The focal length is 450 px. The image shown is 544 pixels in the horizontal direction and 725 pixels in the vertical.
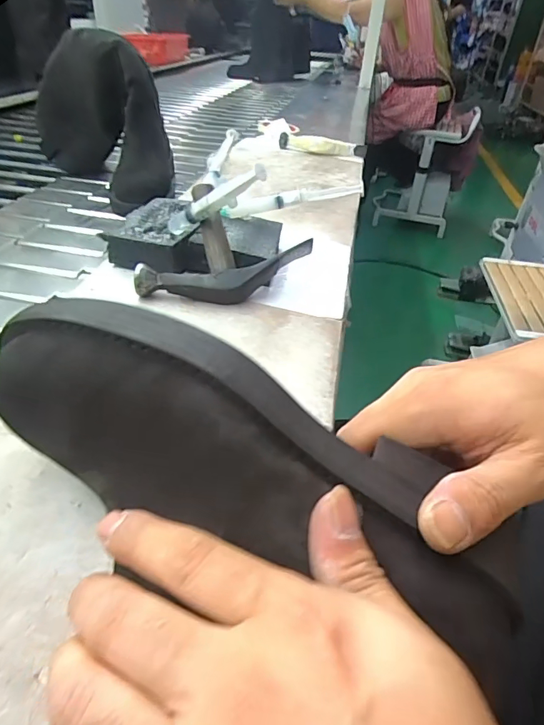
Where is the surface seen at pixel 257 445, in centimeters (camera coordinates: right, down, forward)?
(-0.6, 3.4, 18.2)

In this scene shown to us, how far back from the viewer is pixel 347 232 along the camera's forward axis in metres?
0.59

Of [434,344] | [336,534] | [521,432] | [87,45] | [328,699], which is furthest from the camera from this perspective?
[434,344]

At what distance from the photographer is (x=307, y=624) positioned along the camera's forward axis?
123 millimetres

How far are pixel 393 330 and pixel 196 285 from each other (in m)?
1.61

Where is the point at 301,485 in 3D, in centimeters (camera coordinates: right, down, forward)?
(1.2, 4.9, 17.9)

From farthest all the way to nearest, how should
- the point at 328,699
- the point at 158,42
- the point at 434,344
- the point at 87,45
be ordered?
the point at 158,42
the point at 434,344
the point at 87,45
the point at 328,699

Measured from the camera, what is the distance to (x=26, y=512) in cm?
24.2

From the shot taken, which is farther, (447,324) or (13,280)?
(447,324)

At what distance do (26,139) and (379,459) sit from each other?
1.21m

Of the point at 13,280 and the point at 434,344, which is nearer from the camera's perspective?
the point at 13,280

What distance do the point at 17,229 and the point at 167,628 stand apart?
68.6 cm

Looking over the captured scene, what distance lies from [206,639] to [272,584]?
0.078ft

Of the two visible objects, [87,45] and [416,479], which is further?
[87,45]

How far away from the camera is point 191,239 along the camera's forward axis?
0.45 m

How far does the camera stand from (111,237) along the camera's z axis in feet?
1.44

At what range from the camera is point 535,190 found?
1.69m

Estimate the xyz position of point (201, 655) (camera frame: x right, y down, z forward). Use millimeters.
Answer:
(-20, 81, 125)

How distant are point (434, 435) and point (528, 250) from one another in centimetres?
190.9

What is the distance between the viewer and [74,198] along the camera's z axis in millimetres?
768

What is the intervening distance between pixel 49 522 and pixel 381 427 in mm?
180

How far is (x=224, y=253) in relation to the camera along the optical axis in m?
0.42

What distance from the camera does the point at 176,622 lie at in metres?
0.13
